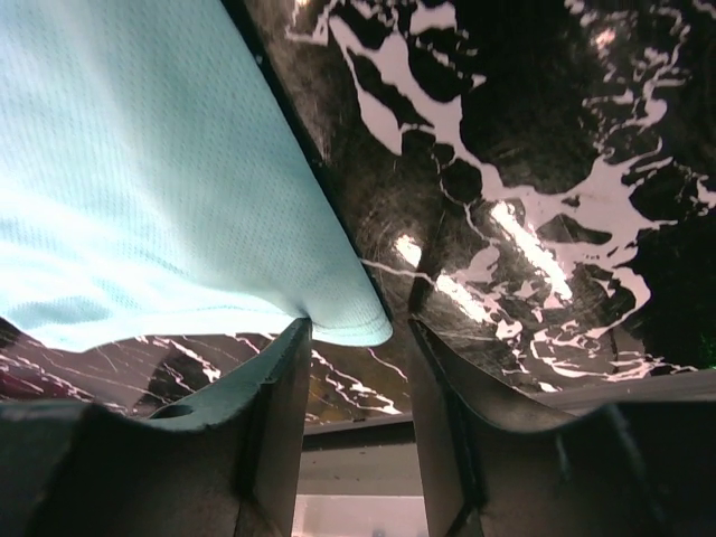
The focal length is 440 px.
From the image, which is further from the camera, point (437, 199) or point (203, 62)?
point (437, 199)

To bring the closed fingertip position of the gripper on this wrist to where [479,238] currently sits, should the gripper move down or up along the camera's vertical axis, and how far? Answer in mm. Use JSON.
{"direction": "up", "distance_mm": 29}

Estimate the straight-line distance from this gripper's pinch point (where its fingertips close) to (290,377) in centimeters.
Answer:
4.6

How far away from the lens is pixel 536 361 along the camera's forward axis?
0.545ft

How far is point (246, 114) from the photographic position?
3.77 inches

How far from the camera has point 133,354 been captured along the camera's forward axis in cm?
22.8

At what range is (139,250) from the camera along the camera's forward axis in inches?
5.42

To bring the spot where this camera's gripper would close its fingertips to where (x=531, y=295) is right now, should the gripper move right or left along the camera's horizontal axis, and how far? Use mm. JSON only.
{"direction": "right", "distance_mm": 53}

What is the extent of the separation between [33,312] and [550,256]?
202mm

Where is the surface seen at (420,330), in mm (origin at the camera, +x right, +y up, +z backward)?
(17, -17, -131)

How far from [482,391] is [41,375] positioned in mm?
313

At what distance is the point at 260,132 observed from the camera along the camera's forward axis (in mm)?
99

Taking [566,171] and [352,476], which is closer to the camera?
[566,171]

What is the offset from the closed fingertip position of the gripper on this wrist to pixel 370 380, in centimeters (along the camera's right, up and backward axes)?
(0.6, -3.1, -5.6)

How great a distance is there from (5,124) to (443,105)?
10.5cm

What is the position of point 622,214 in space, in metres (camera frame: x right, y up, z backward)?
(0.061, 0.014, -0.102)

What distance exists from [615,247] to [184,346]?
183 millimetres

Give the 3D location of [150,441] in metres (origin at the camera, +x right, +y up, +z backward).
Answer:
(-0.021, -0.017, -0.043)

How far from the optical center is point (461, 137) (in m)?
0.093

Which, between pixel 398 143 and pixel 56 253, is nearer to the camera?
pixel 398 143

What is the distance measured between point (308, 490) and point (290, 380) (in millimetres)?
413

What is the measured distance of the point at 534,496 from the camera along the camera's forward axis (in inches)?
1.96

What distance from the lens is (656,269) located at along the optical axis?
115mm

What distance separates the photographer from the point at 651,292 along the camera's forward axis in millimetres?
123

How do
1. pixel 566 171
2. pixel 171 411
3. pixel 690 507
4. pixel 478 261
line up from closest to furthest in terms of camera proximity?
pixel 690 507 < pixel 171 411 < pixel 566 171 < pixel 478 261

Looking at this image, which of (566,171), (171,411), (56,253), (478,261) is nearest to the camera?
(171,411)
